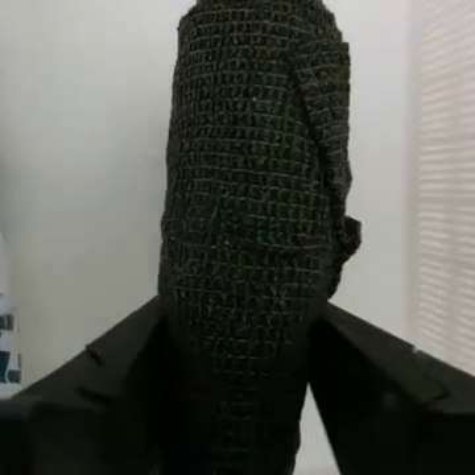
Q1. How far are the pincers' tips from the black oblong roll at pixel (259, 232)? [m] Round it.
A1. 0.04

